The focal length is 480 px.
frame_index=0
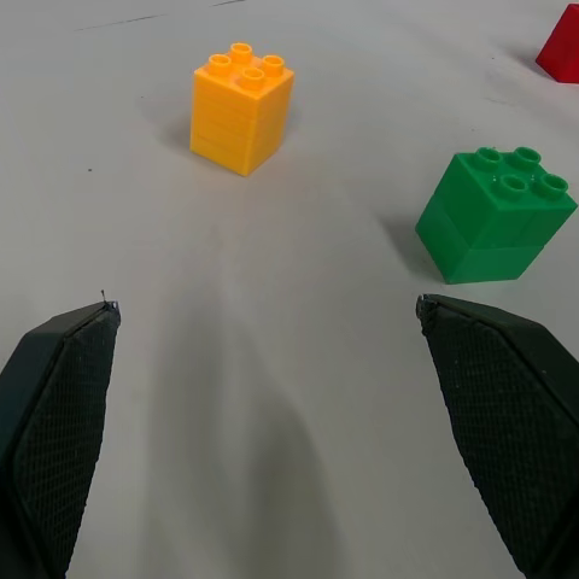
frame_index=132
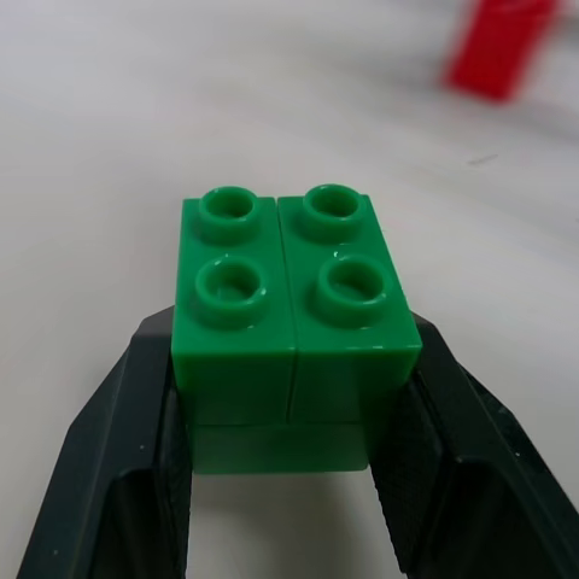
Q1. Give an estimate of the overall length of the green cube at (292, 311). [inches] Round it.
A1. 2

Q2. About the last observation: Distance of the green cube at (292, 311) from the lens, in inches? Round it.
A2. 3

